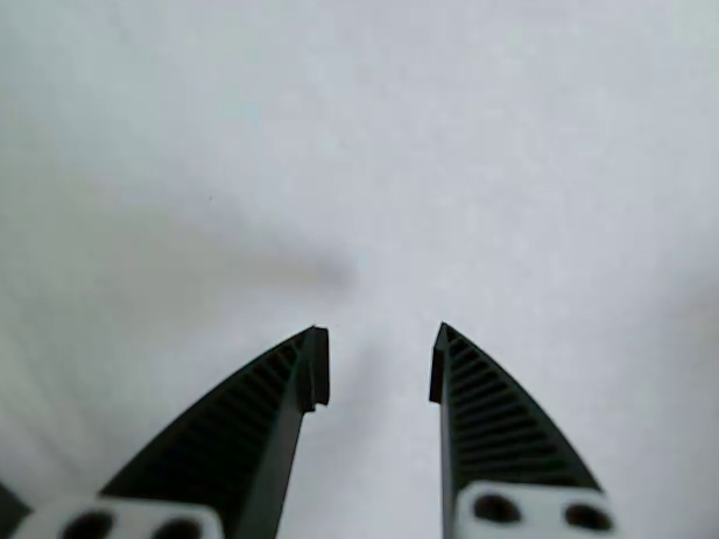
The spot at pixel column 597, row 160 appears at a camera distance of 13.4 centimeters.
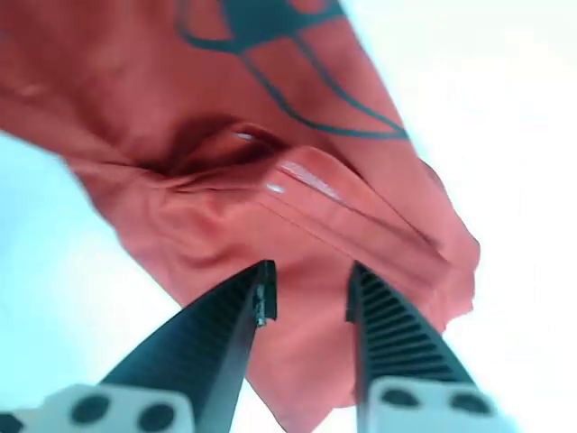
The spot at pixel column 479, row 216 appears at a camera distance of 20.2 centimeters.
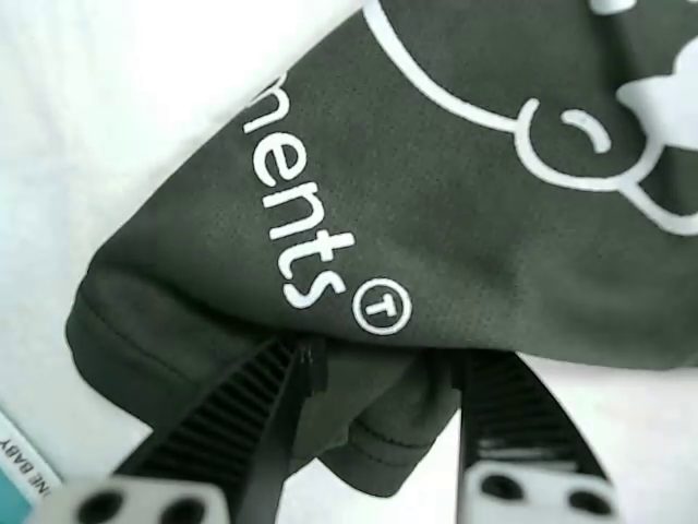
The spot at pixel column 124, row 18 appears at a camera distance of 12.7 centimeters.
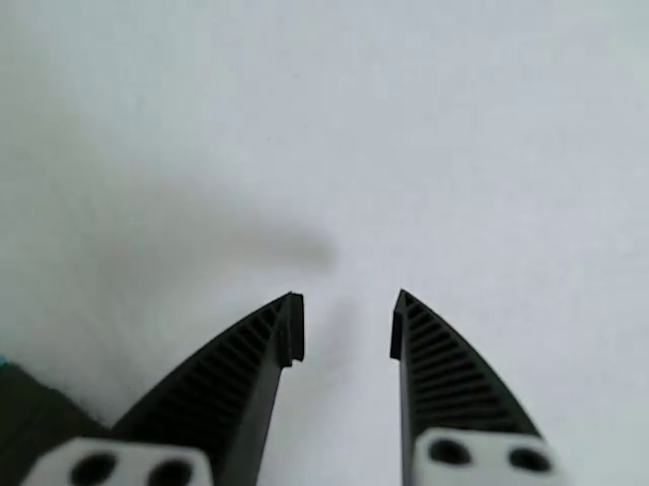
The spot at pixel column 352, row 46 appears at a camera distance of 11.6 centimeters.
